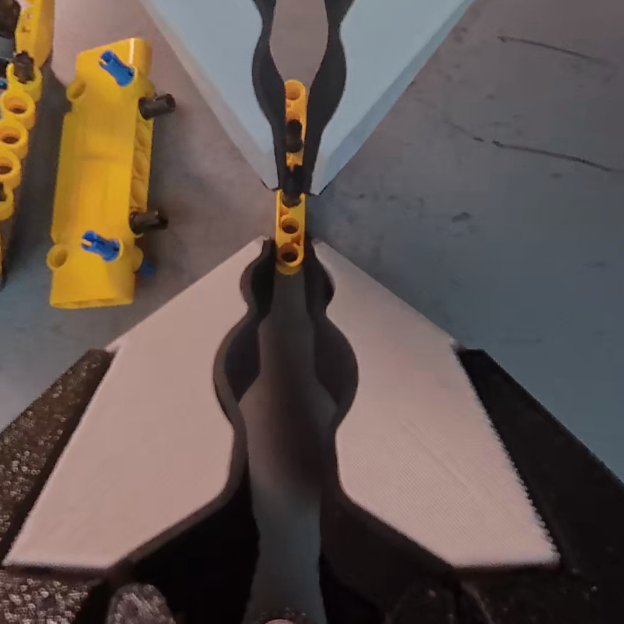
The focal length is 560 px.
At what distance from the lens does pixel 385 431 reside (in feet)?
0.268

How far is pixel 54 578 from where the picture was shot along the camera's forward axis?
0.205ft

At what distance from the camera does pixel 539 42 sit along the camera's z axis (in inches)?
7.03

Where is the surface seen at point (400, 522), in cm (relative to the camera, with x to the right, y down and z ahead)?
(1.1, 2.6, 6.9)

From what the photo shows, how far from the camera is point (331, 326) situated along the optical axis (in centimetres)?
10.4

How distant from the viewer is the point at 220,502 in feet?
0.231

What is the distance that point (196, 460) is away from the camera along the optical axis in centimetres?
7.6

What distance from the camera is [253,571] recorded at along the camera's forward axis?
137 mm

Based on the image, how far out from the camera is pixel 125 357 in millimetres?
93

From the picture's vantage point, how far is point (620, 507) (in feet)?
0.237
